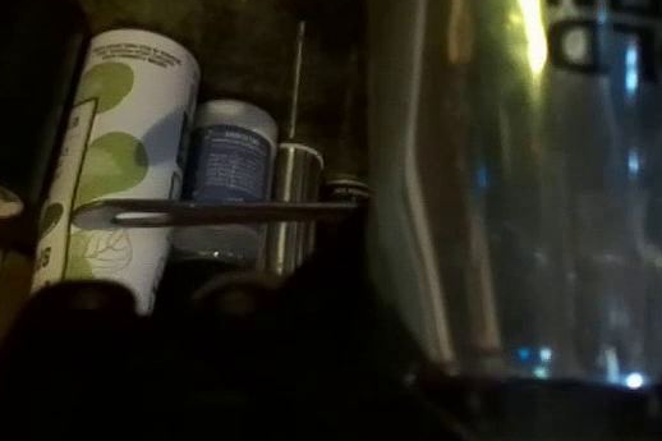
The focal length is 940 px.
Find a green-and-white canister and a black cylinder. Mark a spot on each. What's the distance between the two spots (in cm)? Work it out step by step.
Green-and-white canister: at (120, 159), depth ≈ 36.9 cm
Black cylinder: at (30, 35), depth ≈ 37.6 cm
Difference across the image ≈ 6.3 cm
Depth difference = 37.6 - 36.9 = 0.7 cm
Distance = √(difference across the image² + depth difference²) = √(6.3² + 0.7²) = 6.3 cm
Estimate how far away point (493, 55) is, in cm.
13.0
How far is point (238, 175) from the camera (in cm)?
42.4
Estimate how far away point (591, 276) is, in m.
0.120
